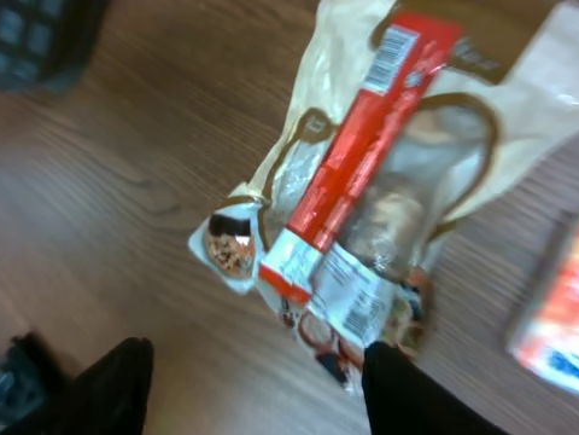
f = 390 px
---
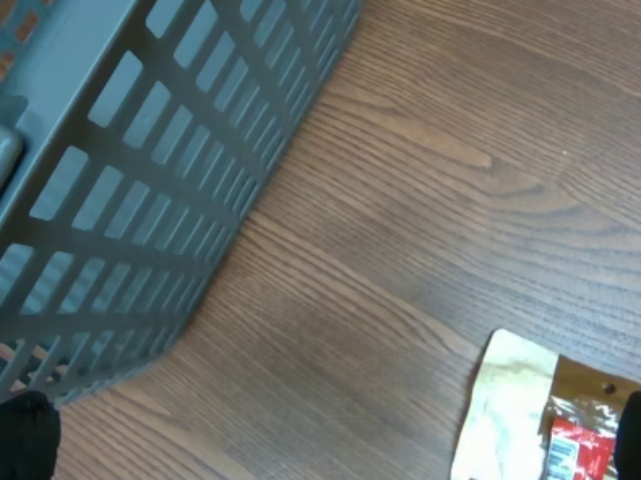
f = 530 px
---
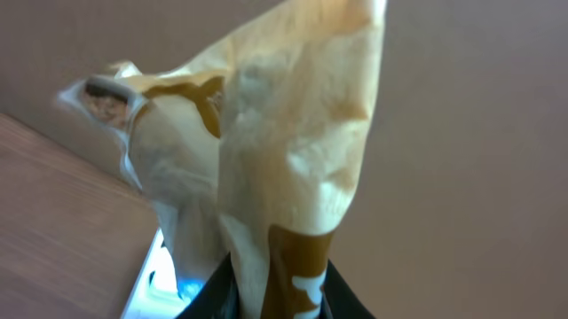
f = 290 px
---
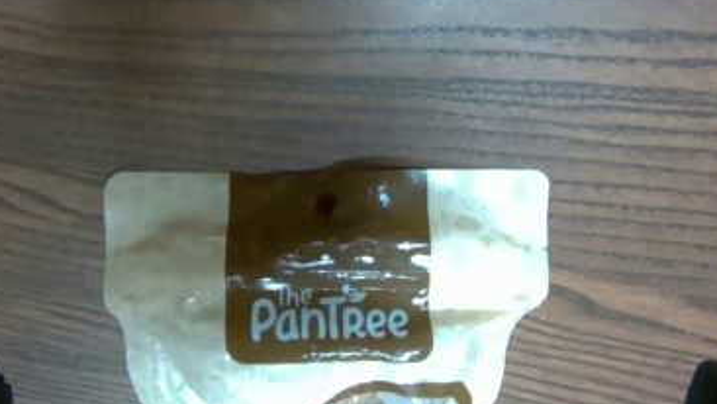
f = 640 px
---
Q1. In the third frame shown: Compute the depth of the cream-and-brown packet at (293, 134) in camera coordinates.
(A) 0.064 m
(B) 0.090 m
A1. (A) 0.064 m

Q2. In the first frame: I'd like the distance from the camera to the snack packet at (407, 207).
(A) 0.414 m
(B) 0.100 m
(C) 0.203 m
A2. (C) 0.203 m

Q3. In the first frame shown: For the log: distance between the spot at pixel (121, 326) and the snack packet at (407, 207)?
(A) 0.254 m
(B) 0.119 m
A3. (A) 0.254 m

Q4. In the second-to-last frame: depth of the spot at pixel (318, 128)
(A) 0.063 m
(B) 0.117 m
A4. (A) 0.063 m

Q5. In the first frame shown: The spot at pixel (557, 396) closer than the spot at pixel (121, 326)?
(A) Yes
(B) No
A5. (A) Yes

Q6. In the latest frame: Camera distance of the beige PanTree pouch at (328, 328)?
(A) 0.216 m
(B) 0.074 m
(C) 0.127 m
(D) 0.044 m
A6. (A) 0.216 m

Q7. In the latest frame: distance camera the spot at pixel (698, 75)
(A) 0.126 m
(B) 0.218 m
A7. (B) 0.218 m

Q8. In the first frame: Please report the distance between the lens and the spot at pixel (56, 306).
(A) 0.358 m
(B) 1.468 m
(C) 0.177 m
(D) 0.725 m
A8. (A) 0.358 m

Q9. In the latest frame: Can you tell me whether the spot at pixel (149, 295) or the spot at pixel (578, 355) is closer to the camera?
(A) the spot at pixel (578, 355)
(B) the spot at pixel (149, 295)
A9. (B) the spot at pixel (149, 295)

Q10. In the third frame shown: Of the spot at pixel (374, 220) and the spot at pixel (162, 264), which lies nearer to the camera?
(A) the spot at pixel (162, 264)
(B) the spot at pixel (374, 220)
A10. (A) the spot at pixel (162, 264)

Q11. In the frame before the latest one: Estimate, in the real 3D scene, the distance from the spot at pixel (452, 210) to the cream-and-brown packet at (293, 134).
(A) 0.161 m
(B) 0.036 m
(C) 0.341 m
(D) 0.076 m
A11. (C) 0.341 m

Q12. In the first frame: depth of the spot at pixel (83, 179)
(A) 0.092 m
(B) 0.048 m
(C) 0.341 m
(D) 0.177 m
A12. (C) 0.341 m

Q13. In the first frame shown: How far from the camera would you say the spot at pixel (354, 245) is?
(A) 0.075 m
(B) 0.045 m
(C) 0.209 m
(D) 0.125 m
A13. (C) 0.209 m

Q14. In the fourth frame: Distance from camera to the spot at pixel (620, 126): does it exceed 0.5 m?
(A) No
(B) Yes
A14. (A) No

